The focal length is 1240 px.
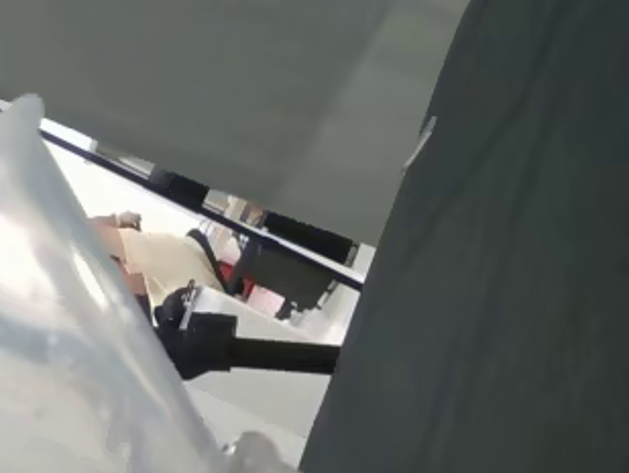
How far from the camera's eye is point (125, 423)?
0.398ft

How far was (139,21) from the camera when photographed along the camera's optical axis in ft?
6.428

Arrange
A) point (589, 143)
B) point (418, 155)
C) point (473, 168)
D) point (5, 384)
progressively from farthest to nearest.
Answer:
point (418, 155)
point (473, 168)
point (589, 143)
point (5, 384)

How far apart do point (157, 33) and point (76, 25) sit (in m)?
0.132

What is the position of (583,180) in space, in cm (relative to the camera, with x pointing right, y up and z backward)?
(8.7, 1.8, -40.1)

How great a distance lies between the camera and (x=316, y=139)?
2073mm

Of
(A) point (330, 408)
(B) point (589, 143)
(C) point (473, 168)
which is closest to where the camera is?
(B) point (589, 143)

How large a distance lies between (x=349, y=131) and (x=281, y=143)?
12.1cm

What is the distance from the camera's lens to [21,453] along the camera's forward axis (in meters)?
0.115

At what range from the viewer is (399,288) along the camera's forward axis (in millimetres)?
625

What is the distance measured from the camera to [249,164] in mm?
2140

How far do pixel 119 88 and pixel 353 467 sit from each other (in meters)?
1.609

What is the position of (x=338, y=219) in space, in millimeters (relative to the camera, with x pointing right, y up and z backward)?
(43, 31, -2198)

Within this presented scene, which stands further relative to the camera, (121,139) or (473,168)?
(121,139)

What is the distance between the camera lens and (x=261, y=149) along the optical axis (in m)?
2.112

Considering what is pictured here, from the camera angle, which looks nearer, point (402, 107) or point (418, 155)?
point (418, 155)

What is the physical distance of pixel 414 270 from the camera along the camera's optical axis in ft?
1.999

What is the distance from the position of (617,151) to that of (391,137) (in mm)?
1667

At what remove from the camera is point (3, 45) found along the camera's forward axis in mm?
2052

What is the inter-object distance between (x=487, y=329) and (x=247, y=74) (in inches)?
63.20

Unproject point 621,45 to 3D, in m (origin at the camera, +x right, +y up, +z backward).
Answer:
(0.107, 0.066, -0.434)

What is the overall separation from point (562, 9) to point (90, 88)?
1.594m

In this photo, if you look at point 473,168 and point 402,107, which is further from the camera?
point 402,107
